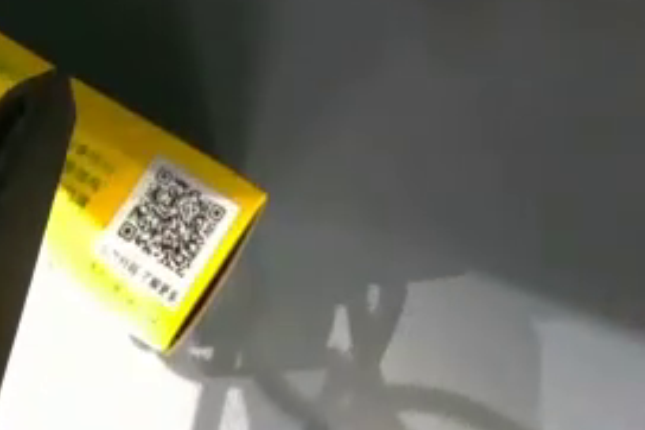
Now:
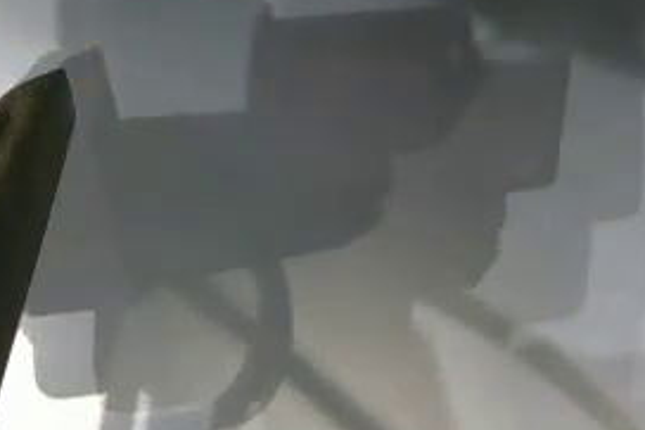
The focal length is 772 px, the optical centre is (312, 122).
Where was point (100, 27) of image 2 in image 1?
[308, 290]
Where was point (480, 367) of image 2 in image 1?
out of view
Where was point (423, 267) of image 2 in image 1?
out of view
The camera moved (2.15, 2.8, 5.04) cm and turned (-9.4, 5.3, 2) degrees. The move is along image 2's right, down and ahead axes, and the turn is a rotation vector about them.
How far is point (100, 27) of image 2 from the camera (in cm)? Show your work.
In image 1: (308, 290)
Lens distortion: small
With the camera's turn undone = (308, 290) rotated by (9.4, -5.3, -2) degrees = (241, 162)
Parallax in x = 241 - 100 = 141 px
Pixels from centre = 241 - 312 = -71 px
Depth = (focal length × move right - pixels from centre × move ahead) / parallax = (772 × 2.15 - (-71) × 5.04) / 141 = (1659.8 - (-357.84)) / 141 = 2017.64 / 141 = 14.3 cm
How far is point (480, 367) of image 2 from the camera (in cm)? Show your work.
In image 1: out of view, so can't triangulate
Depth by eye ≈ 16.8 cm
